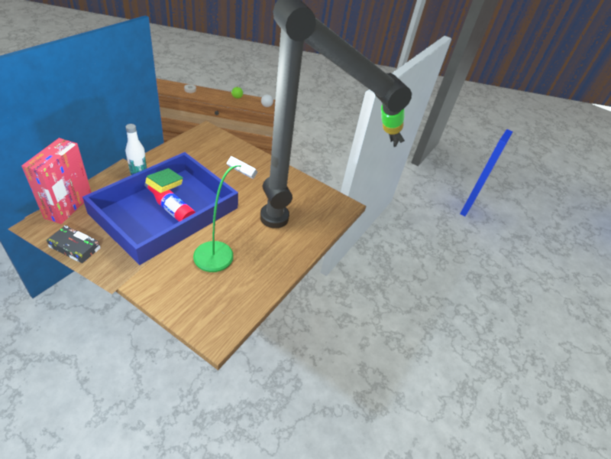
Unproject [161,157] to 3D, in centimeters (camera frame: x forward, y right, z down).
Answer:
(168.7, -57.0, -28.6)

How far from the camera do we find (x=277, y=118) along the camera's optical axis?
1215 millimetres

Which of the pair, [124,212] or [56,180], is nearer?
[56,180]

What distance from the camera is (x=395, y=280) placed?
2.363 meters

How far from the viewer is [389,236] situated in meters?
2.600

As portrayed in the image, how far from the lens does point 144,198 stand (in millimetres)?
1509

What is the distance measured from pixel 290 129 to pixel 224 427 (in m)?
1.210

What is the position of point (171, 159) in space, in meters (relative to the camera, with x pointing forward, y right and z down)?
(1.566, -0.493, -0.257)

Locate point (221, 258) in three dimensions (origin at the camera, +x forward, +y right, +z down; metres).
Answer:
(1.346, -0.264, 0.093)

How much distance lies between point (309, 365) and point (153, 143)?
1.331 meters

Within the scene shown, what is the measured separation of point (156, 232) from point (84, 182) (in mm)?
301

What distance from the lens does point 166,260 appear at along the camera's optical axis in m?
1.335

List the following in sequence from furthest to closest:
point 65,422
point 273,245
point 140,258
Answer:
point 65,422 > point 273,245 > point 140,258

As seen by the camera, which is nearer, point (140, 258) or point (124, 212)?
point (140, 258)

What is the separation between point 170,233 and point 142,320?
84.1 cm

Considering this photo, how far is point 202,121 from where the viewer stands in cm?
272.3

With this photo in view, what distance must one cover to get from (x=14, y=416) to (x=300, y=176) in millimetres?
1440

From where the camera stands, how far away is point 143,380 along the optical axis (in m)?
1.794

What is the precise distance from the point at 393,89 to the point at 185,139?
0.960 meters

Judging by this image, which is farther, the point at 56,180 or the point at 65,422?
the point at 65,422

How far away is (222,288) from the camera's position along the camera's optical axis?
129.1 centimetres

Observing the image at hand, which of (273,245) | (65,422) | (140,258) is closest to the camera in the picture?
(140,258)

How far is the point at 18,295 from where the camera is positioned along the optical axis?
6.533 feet
